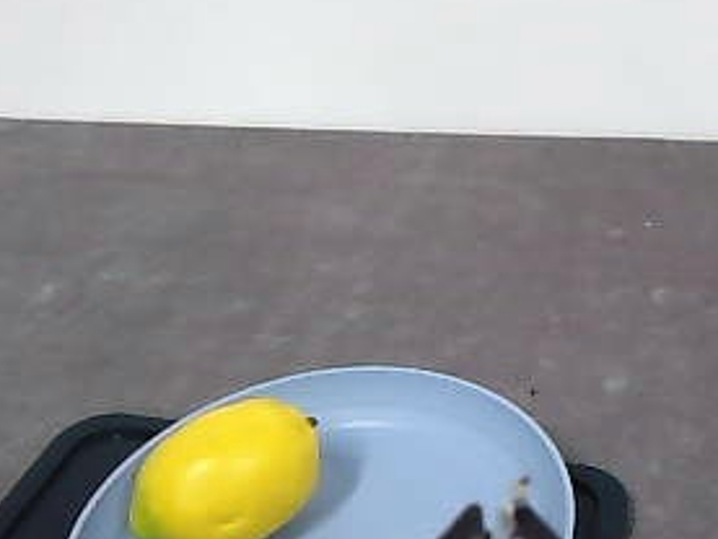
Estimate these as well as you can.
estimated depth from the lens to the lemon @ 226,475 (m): 0.455
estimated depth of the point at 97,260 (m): 0.718
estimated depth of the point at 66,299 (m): 0.685
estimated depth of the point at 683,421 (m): 0.532
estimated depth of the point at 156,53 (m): 0.854
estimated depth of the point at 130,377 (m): 0.612
